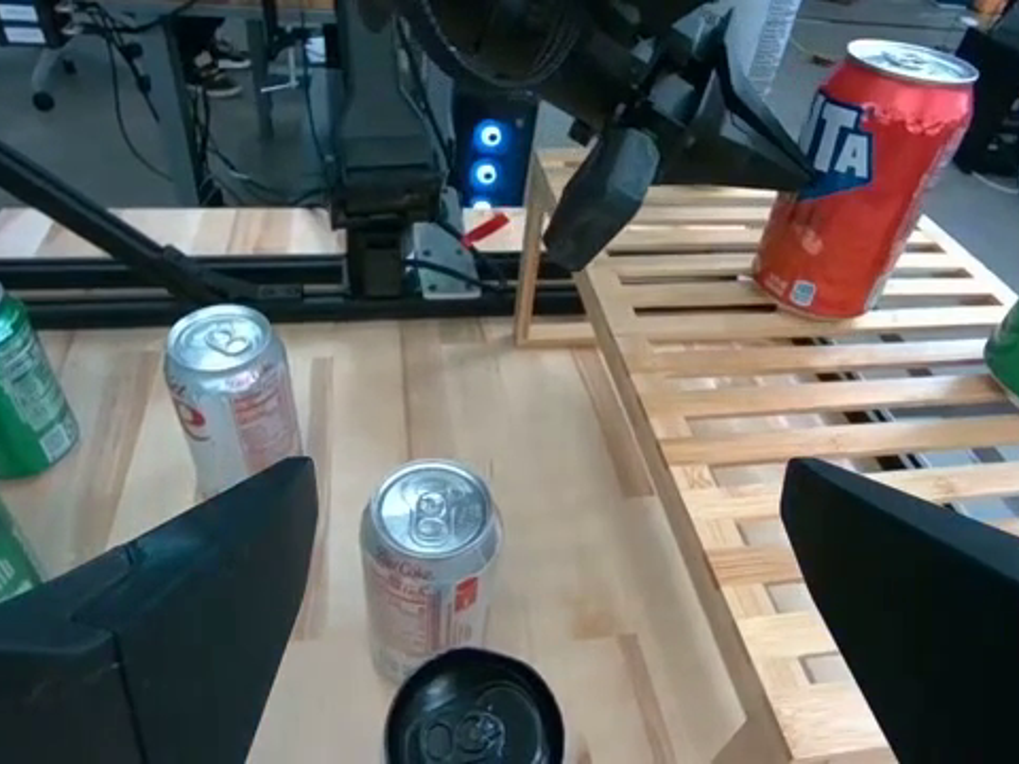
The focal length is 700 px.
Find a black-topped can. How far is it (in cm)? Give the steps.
Pixel: (476, 714)
Edges: (391, 705), (557, 705)
Apparent size = 557 − 391 = 166 px
Actual size ≈ 5.1 cm
Distance = focal length × actual size / apparent size = 700 × 5.1 / 166 = 21.5 cm
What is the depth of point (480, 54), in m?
0.285
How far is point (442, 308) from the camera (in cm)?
59.6
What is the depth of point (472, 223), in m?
0.693
